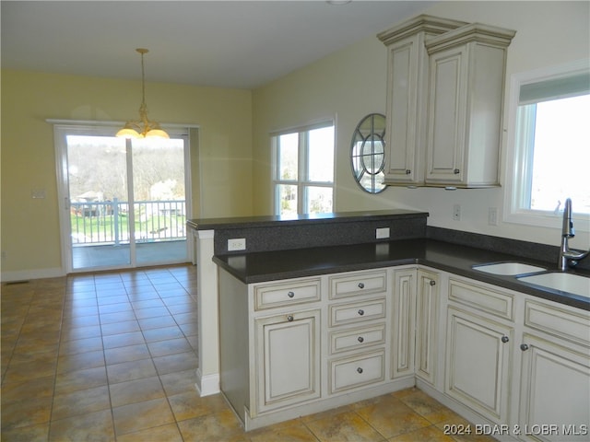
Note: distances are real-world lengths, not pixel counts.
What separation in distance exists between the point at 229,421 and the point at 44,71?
5157mm

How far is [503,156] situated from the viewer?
287cm

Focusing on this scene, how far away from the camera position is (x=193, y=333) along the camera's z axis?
388 centimetres

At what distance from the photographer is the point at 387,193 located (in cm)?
396

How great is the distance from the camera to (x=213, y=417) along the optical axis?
102 inches

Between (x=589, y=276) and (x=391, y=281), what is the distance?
102 centimetres

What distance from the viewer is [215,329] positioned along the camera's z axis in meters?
2.82

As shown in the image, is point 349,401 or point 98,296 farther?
point 98,296

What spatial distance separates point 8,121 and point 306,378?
5.24 metres

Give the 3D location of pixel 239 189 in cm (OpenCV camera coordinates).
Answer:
(-88, -50, 687)

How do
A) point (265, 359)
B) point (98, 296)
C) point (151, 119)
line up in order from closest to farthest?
point (265, 359) → point (98, 296) → point (151, 119)

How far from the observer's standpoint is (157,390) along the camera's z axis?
9.50ft

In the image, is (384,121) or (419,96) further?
(384,121)

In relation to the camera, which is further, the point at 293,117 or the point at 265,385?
the point at 293,117

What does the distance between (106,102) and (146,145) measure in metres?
0.77

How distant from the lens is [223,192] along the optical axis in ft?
22.2

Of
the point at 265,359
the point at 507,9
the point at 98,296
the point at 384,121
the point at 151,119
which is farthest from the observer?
the point at 151,119

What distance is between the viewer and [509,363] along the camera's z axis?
2172 millimetres

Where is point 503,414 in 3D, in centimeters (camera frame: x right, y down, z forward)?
(107, 99, 223)

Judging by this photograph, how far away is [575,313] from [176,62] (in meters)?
4.69

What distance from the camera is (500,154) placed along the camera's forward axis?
2861 mm

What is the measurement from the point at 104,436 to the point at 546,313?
7.73 ft

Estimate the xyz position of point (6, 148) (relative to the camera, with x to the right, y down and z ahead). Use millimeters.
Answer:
(-3669, -922, 5543)
